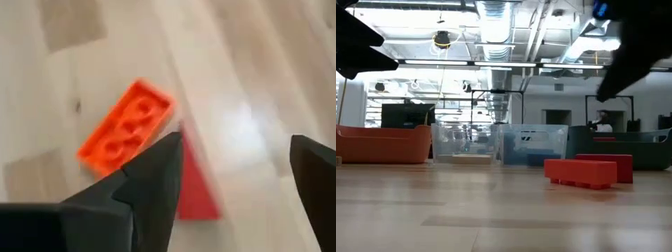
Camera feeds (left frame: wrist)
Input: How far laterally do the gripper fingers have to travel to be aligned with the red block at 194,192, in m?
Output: Maybe 0.021 m left.
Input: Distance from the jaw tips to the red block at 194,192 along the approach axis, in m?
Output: Around 0.044 m to go.
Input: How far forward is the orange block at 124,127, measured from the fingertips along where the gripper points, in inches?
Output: Around 3.0 in forward.
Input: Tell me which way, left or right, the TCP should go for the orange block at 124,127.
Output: Should be left.
